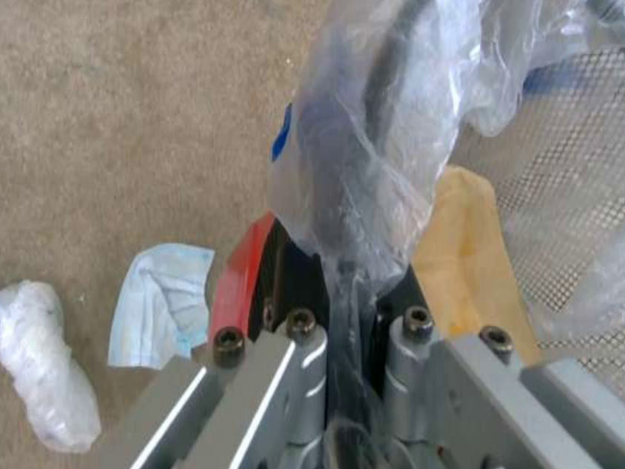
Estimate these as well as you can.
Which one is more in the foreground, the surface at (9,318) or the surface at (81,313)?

The surface at (9,318).

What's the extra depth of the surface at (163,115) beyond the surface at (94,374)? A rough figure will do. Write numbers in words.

Three inches.

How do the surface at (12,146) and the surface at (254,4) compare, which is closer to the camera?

The surface at (12,146).

